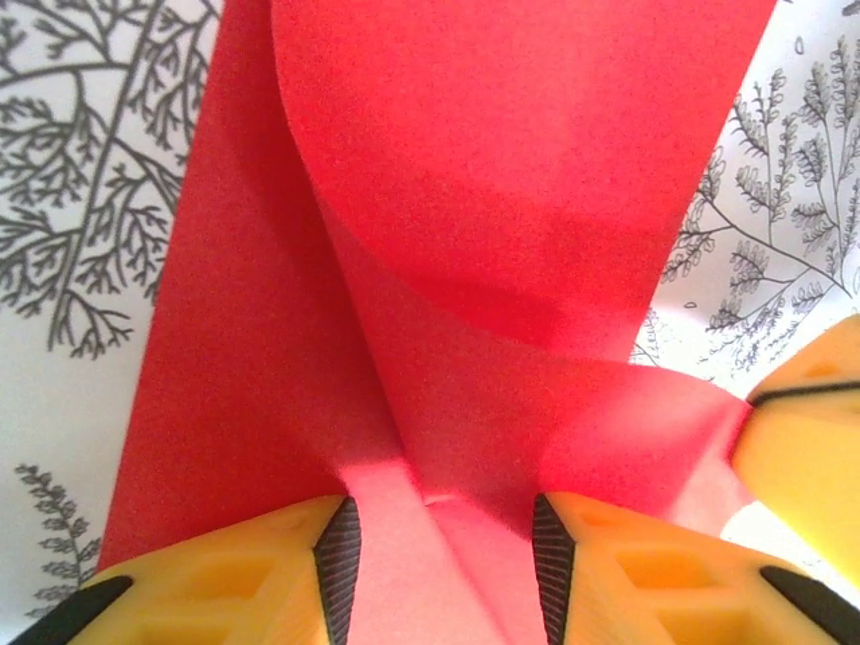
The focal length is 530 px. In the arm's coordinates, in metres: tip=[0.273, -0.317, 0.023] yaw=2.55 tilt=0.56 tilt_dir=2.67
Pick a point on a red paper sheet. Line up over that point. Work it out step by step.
Red paper sheet: at (503, 155)
Going straight down, the gripper lands at: (430, 499)
Offset right in the image: about 0.017 m
Offset up in the image: about 0.061 m
Image right, in the arm's axes = (cos(yaw), sin(yaw)) = (cos(2.55), sin(2.55)) = (-0.830, 0.558)
Image up, in the arm's axes = (-sin(yaw), cos(yaw)) = (-0.558, -0.830)
Move = offset right * image right + offset up * image up = 0.017 * (-0.830, 0.558) + 0.061 * (-0.558, -0.830) = (-0.048, -0.041) m
Goal = tip + move = (0.273, -0.317) + (-0.048, -0.041) = (0.225, -0.358) m
Distance to move = sqrt((-0.048)^2 + (-0.041)^2) = 0.063 m
Lined up before the move (within 0.02 m)? 0.063 >= 0.02, so no
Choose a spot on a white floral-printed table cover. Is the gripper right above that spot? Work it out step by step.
White floral-printed table cover: at (102, 77)
Going straight down, the gripper lands at: (430, 499)
Offset right in the image: about -0.037 m
Offset up in the image: about 0.071 m
Image right, in the arm's axes = (cos(yaw), sin(yaw)) = (cos(2.55), sin(2.55)) = (-0.830, 0.558)
Image up, in the arm's axes = (-sin(yaw), cos(yaw)) = (-0.558, -0.830)
Move = offset right * image right + offset up * image up = -0.037 * (-0.830, 0.558) + 0.071 * (-0.558, -0.830) = (-0.009, -0.080) m
Goal = tip + move = (0.273, -0.317) + (-0.009, -0.080) = (0.264, -0.397) m
Distance to move = sqrt((-0.009)^2 + (-0.080)^2) = 0.081 m
Lined up (within 0.02 m)? 0.081 >= 0.02, so no
